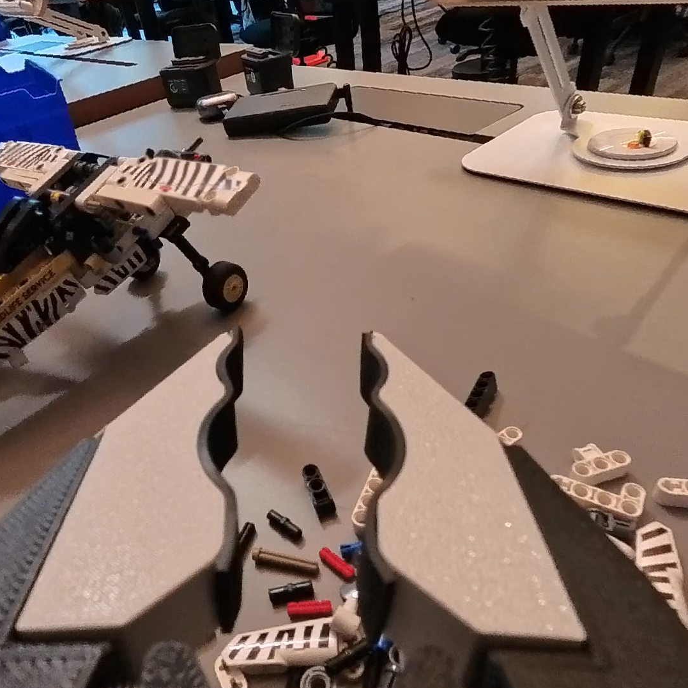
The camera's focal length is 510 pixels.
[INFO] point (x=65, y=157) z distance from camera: 12 in
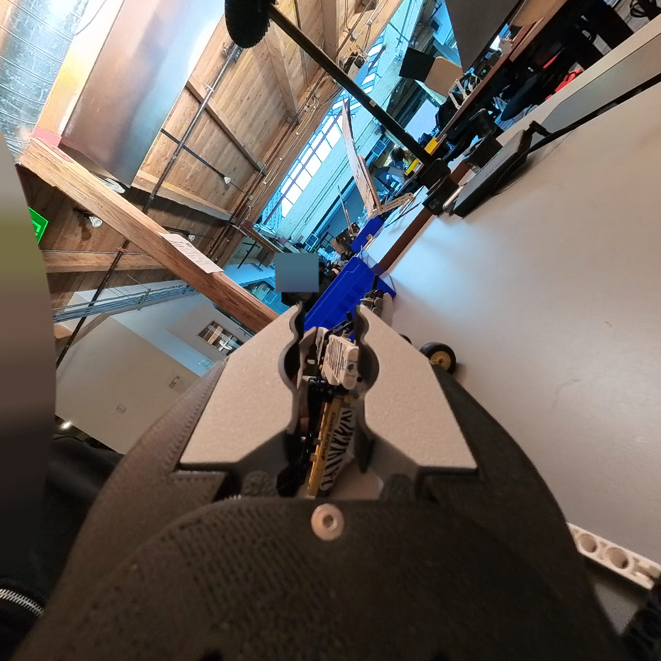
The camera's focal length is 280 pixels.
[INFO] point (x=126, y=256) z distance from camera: 165 in
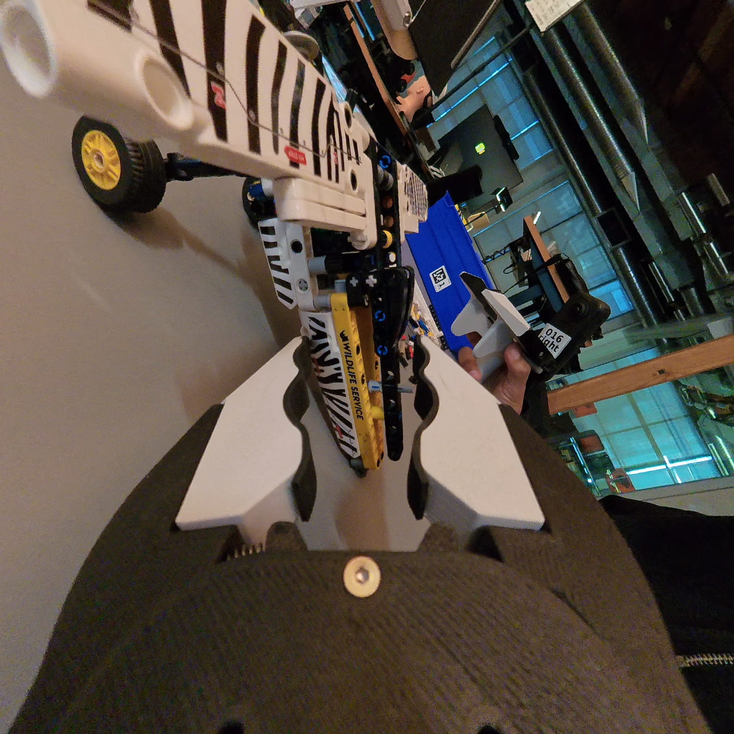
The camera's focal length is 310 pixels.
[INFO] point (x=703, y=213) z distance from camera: 135 in
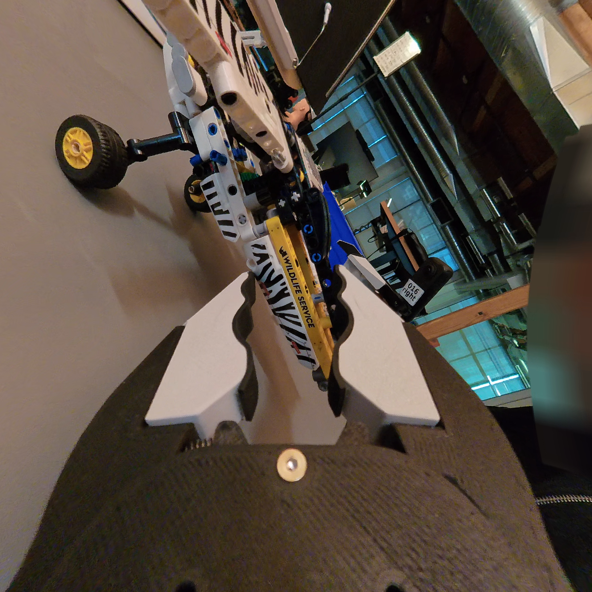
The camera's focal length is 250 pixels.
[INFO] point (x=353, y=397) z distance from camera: 3 in
